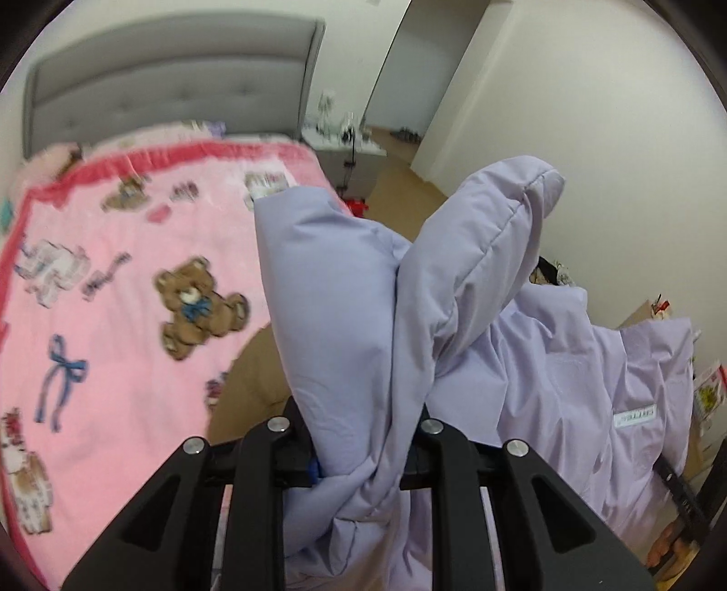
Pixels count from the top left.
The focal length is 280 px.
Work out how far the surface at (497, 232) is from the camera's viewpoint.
0.085 m or so.
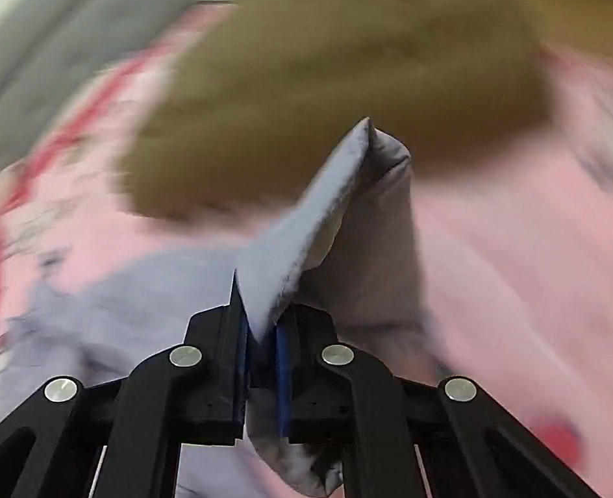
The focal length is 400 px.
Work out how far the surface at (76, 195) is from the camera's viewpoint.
0.956 m or so.
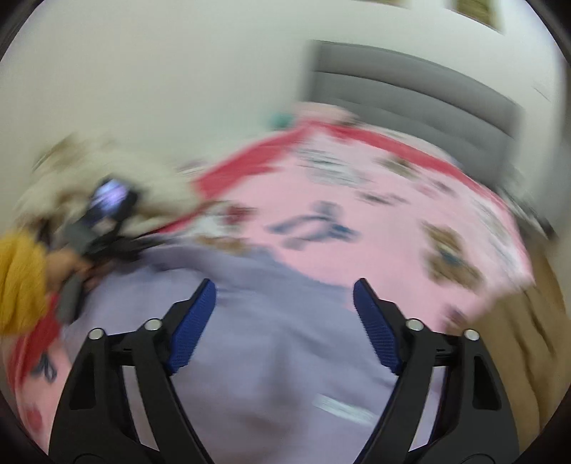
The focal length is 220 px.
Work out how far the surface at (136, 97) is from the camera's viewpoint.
0.511 m or so.
